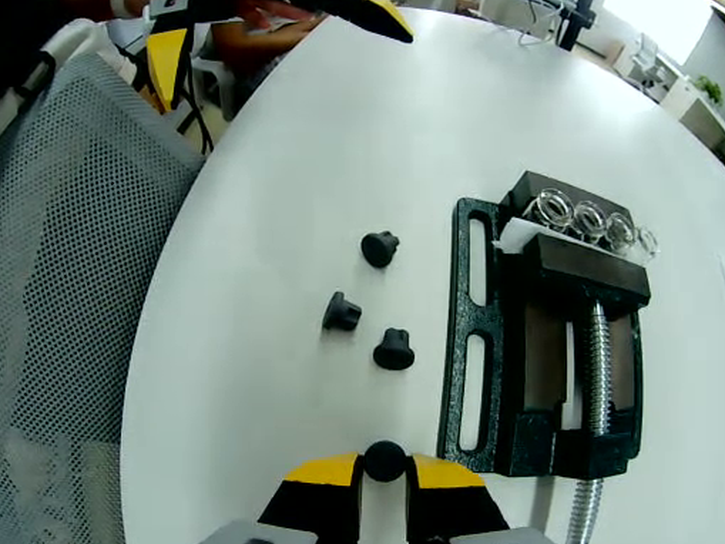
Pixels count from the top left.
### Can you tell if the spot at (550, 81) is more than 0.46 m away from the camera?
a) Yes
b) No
b) No

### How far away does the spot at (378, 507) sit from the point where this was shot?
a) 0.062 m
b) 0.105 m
b) 0.105 m

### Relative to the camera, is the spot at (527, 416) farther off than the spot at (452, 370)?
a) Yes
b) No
b) No

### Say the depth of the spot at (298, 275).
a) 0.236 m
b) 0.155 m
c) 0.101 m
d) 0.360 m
b) 0.155 m

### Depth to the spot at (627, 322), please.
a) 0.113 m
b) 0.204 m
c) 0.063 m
a) 0.113 m

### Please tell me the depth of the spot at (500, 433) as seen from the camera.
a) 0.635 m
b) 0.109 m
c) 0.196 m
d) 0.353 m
b) 0.109 m

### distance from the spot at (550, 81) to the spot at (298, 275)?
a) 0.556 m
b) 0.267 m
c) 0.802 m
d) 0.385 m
d) 0.385 m

